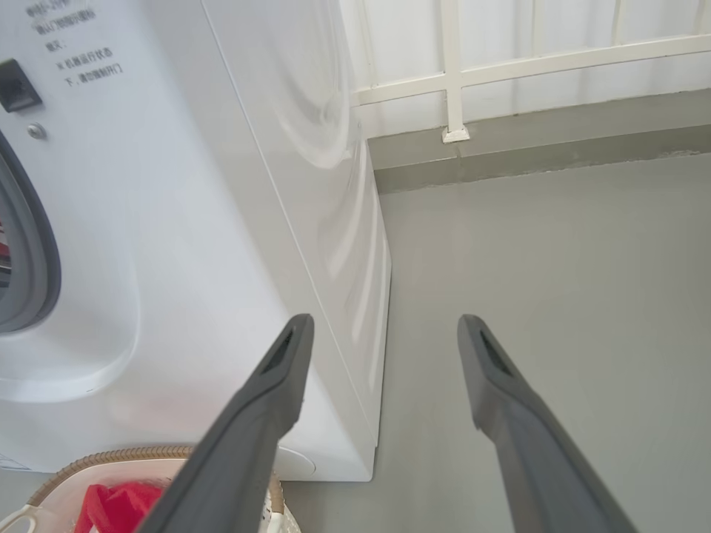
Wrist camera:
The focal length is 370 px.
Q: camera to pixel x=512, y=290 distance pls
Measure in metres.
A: 0.613 m
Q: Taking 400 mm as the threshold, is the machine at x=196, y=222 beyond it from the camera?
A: No
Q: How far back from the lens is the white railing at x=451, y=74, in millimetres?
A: 872 mm
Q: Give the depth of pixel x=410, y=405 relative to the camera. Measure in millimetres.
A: 497 mm
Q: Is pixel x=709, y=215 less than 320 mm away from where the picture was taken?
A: No
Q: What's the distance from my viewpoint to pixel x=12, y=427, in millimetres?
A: 419 mm
